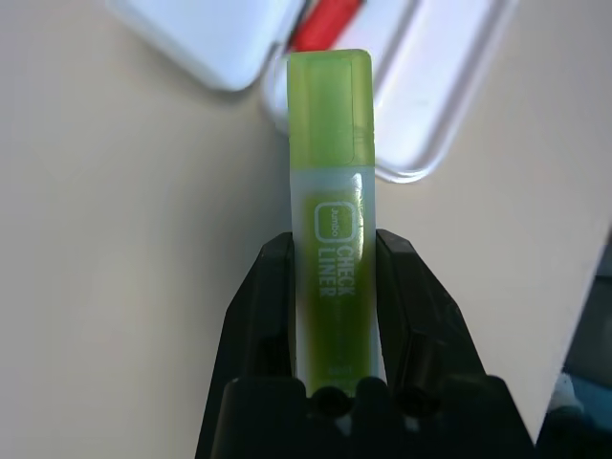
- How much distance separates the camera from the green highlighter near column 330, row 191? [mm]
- 106 millimetres
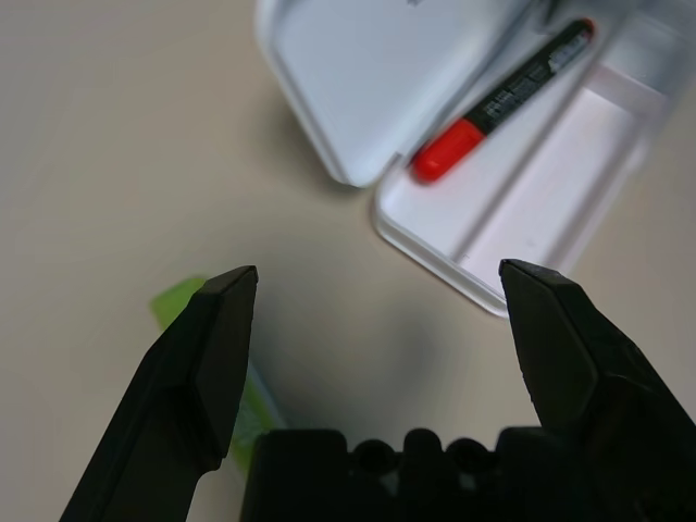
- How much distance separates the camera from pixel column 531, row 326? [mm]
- 101 millimetres
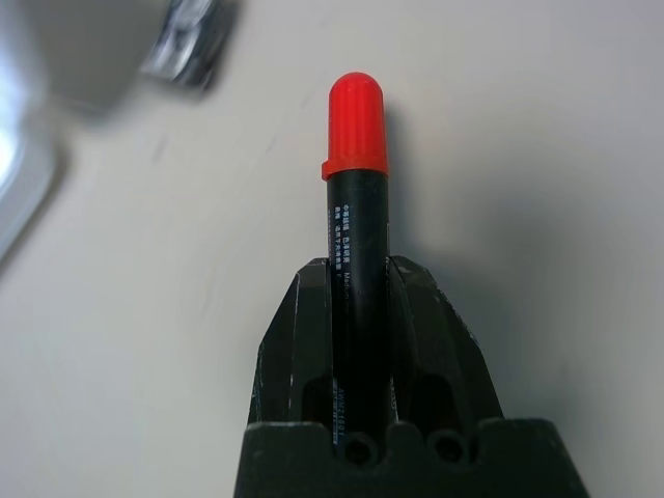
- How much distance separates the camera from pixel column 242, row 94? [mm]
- 151 millimetres
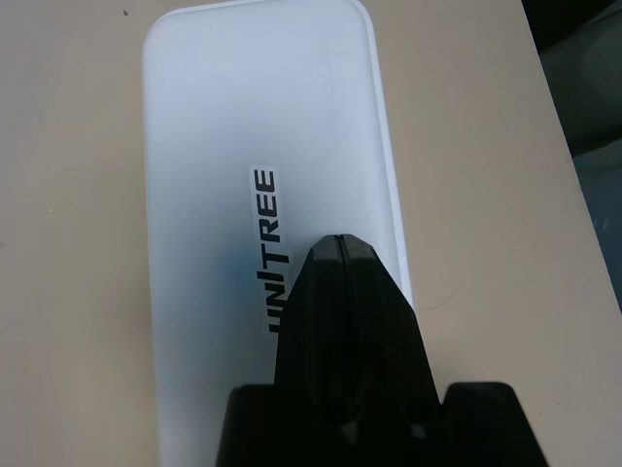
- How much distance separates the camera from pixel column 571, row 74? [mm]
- 298 millimetres
